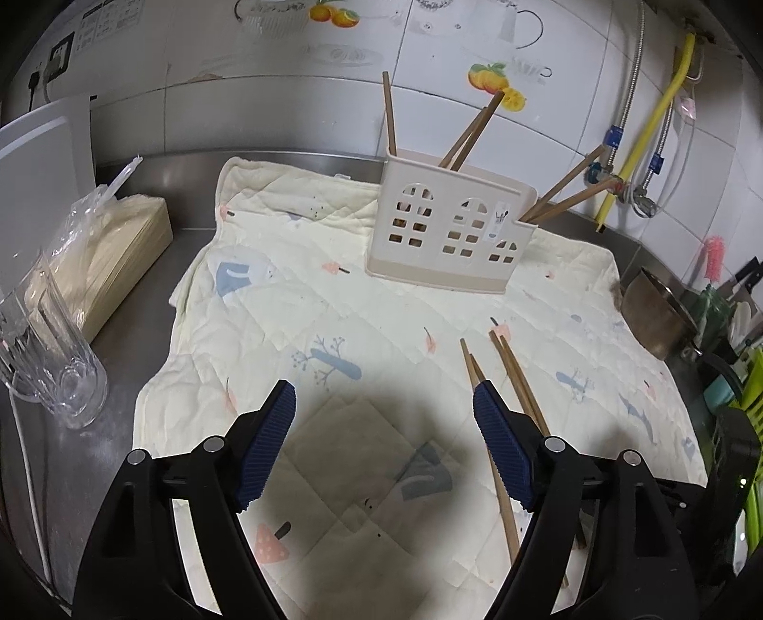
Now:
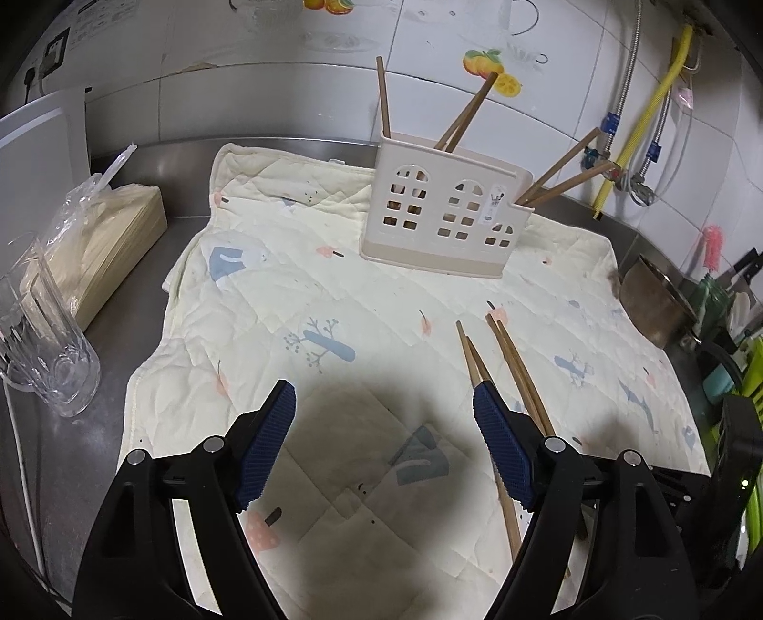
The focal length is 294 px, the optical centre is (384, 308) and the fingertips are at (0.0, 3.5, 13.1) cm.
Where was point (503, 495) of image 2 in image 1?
[504, 507]
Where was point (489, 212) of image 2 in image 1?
[494, 229]
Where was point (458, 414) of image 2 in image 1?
[461, 430]
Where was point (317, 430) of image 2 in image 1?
[324, 447]
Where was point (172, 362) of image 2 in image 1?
[180, 379]
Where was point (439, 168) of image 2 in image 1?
[444, 186]
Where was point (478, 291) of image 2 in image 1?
[482, 307]
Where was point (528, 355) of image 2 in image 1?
[530, 371]
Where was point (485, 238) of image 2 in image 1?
[489, 255]
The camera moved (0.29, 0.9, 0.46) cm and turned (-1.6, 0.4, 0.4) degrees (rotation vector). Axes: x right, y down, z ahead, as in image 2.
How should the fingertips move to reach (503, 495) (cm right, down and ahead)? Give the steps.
In image 1: (504, 507)
Lens distortion: too large to triangulate
Depth ≈ 16.2 cm
Right of the camera ≈ 8.3 cm
Down from the camera ≈ 13.1 cm
Offset = (right, down, depth) − fingertips = (8.3, 13.1, 16.2) − (0.0, 3.5, 13.1) = (8.3, 9.6, 3.1) cm
Is that point where the fingertips would close? no
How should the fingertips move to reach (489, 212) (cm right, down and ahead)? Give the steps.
In image 1: (494, 229)
Lens distortion: small
Corrected for the turn = (494, 229) rotated by (1.6, -0.4, -0.4) degrees = (492, 220)
Parallax in y = 220 − 212 = 8 px, too small to triangulate
Depth ≈ 29.9 cm
Right of the camera ≈ 11.7 cm
Down from the camera ≈ -10.6 cm
Offset = (right, down, depth) − fingertips = (11.7, -10.6, 29.9) − (0.0, 3.5, 13.1) = (11.7, -14.1, 16.8) cm
Is that point where the fingertips would close? no
